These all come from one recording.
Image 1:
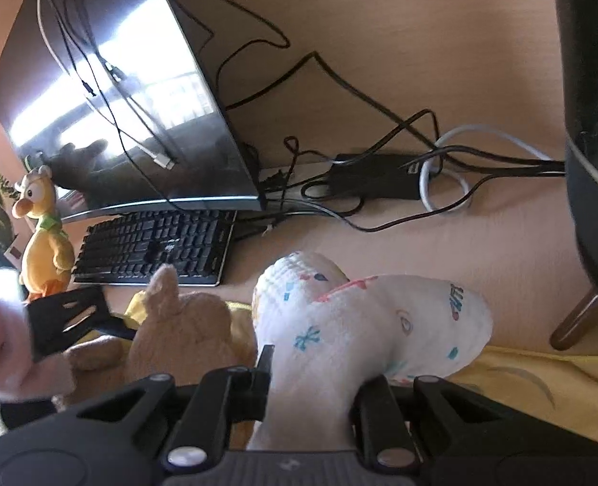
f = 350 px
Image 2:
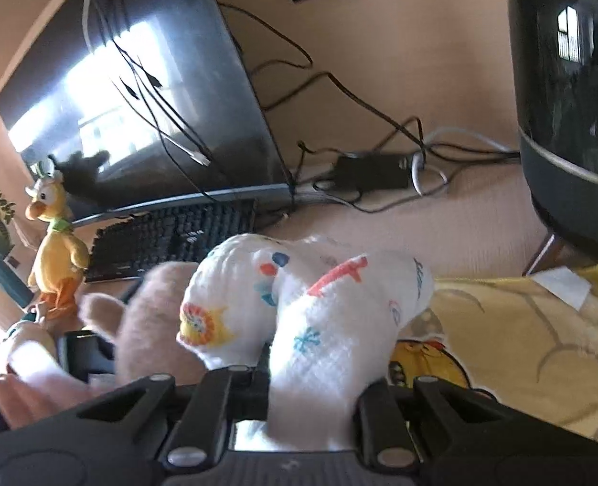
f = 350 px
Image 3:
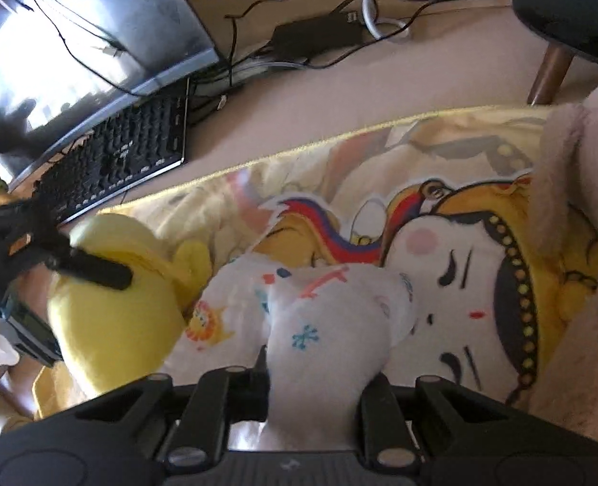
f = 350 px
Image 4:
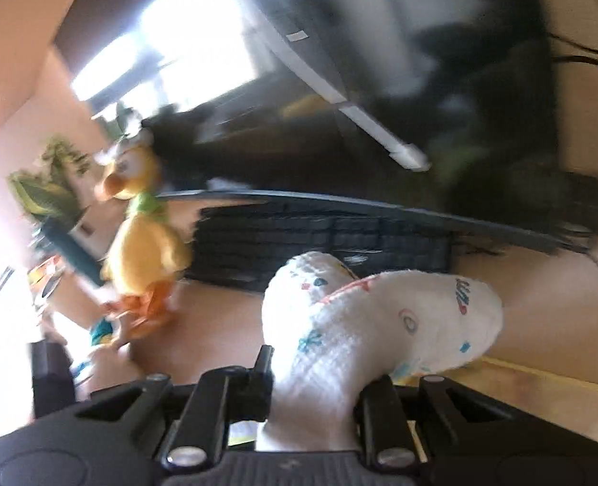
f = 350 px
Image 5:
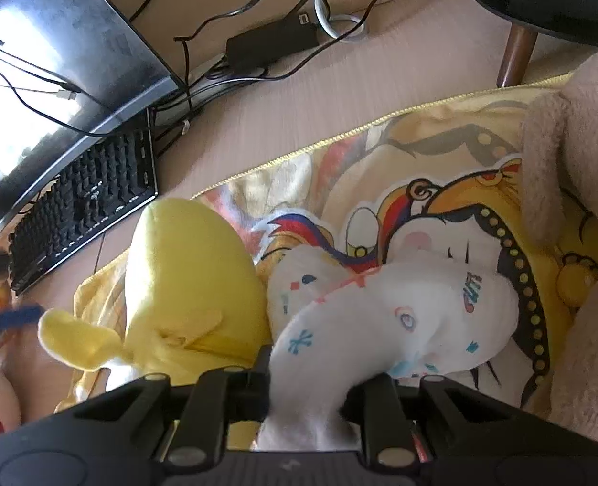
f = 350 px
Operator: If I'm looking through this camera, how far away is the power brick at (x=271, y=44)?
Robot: The depth is 38.2 cm.
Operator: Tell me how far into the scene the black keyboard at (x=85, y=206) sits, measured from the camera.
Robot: Depth: 41.2 cm.
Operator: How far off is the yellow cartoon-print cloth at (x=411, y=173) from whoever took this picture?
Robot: Maybe 24.4 cm.
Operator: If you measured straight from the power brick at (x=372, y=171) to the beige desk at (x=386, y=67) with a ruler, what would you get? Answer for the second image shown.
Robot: Roughly 15.7 cm in a straight line.
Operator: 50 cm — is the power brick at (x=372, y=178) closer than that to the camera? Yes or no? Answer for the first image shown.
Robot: Yes.
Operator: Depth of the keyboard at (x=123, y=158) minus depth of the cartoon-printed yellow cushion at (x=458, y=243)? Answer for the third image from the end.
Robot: Roughly 21.9 cm farther from the camera.
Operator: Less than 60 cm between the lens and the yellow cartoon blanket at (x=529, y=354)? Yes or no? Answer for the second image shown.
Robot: Yes.
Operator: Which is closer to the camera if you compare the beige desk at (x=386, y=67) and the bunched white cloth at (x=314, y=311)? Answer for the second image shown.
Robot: The nearer one is the bunched white cloth.
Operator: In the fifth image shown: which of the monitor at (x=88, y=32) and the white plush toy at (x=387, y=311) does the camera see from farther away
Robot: The monitor.
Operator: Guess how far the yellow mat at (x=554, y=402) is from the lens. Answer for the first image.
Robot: Roughly 18.2 cm.
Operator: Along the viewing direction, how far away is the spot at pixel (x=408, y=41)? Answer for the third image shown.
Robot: I'd estimate 34.6 cm.
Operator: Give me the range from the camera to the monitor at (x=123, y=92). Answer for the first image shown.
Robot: I'd estimate 34.3 cm.
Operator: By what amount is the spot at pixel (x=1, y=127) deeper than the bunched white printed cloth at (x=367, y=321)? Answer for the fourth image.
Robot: 80.0 cm behind.
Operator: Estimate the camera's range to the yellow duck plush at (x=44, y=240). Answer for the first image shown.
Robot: 56.1 cm from the camera.
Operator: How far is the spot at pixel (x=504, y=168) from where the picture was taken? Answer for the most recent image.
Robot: The spot at pixel (x=504, y=168) sits about 21.1 cm away.
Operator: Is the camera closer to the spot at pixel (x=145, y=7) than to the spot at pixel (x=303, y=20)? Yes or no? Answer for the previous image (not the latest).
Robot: No.
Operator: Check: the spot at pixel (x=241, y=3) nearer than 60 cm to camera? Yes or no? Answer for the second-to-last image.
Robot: Yes.
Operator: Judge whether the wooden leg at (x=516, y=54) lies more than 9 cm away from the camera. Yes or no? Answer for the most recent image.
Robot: Yes.
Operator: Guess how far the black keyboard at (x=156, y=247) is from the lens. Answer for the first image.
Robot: Roughly 49.5 cm.
